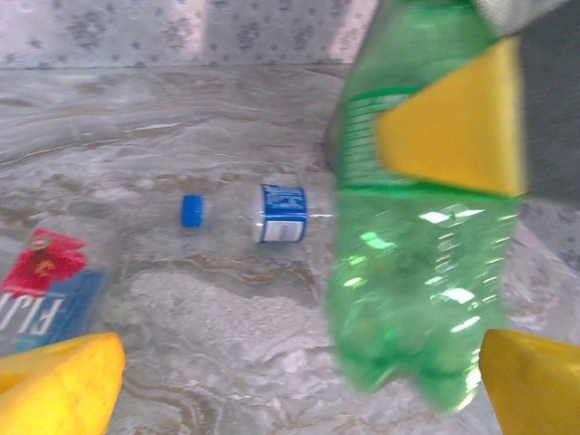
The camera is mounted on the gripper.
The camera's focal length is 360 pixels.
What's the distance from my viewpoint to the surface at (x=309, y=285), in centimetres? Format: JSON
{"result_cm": 34.7}
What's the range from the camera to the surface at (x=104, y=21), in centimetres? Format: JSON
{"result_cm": 43.7}
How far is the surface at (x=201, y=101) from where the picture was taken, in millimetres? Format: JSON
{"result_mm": 475}
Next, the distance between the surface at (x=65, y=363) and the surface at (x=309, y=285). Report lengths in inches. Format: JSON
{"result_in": 11.2}
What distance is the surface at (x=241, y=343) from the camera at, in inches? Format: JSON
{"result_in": 11.4}
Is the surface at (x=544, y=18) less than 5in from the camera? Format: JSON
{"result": true}
